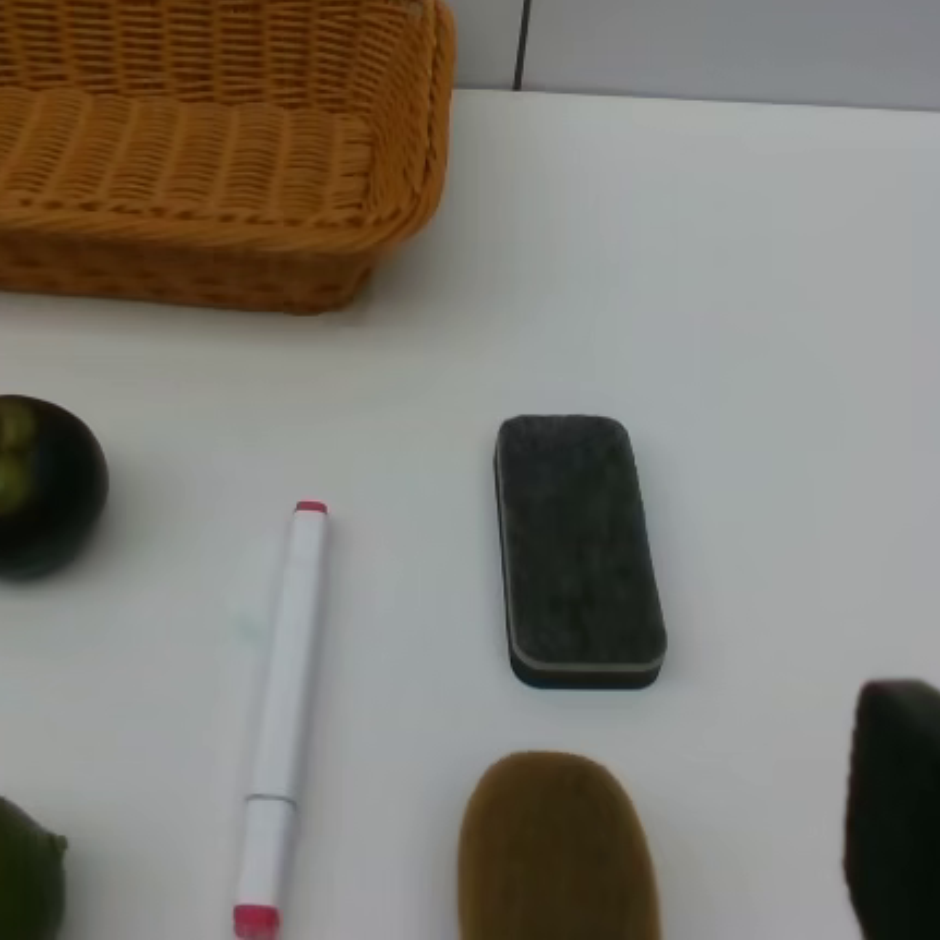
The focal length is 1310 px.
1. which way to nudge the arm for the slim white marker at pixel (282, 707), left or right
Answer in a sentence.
To grasp the slim white marker at pixel (282, 707), the jaws have to slide left.
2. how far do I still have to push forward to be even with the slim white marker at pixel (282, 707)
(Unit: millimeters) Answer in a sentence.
For the fingertips to be even with the slim white marker at pixel (282, 707), the arm must advance 250mm.
